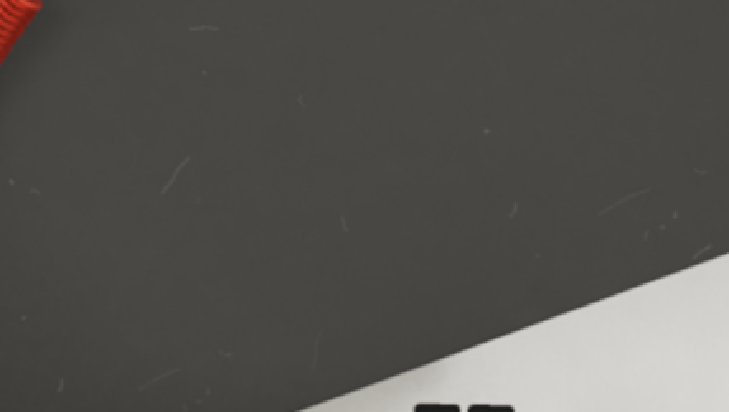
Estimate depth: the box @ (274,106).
11.6 cm
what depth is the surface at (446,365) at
16.2 cm
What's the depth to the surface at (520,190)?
11.9 cm
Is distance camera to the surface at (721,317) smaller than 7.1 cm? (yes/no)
no
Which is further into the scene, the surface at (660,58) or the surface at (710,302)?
the surface at (710,302)
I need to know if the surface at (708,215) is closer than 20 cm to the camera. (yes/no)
yes
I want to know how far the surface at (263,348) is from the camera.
12.7 cm
